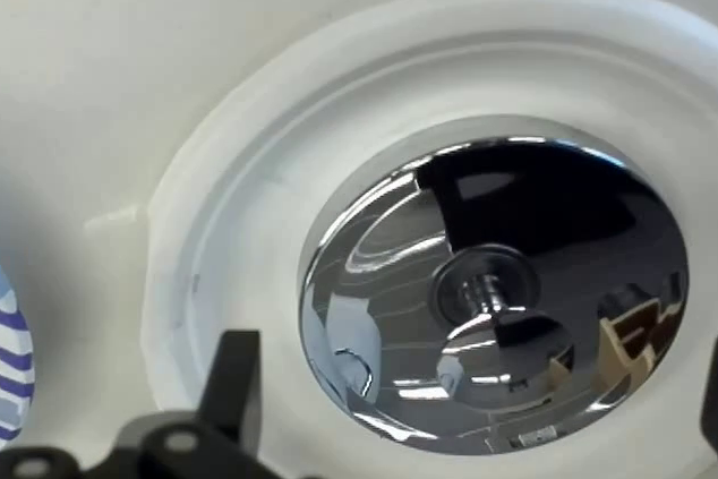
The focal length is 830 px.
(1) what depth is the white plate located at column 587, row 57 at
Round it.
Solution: 23 centimetres.
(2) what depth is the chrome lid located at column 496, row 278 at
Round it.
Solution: 28 centimetres.
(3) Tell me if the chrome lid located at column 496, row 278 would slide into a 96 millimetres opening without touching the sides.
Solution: No.
